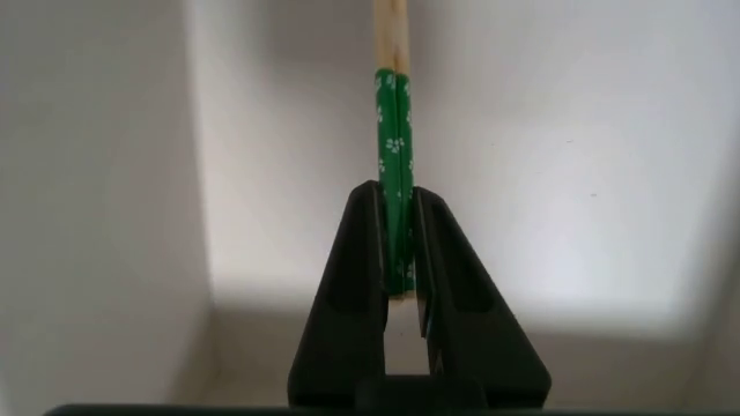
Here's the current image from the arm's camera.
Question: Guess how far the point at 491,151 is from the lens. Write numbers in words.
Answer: Twenty-one centimetres

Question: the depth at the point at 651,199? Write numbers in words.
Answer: Twenty-one centimetres

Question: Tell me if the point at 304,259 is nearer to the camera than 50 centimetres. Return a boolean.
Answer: True

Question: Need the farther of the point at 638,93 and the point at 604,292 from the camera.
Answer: The point at 604,292

